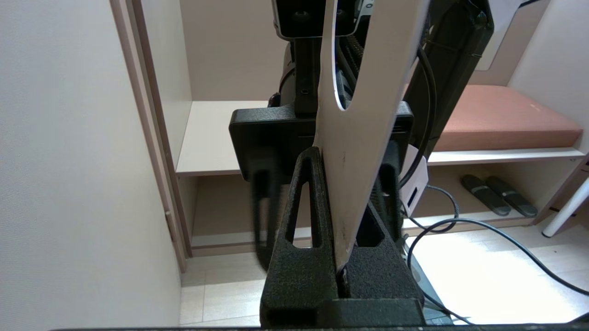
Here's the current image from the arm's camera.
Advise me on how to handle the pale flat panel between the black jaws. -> Keep a steady grip on the panel's edge and move it slowly so it doesn't knock against the equipment behind it.
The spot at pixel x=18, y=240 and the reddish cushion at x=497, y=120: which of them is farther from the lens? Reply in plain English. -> Looks like the reddish cushion at x=497, y=120.
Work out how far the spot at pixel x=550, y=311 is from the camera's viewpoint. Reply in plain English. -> 42.0 in or so.
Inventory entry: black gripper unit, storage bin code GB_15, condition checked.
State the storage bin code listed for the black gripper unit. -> GB_15
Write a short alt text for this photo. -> A black gripper holds a pale flat panel with a cutout in a room with built-in wooden shelving.
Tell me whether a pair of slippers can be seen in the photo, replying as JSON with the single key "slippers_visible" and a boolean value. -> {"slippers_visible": true}
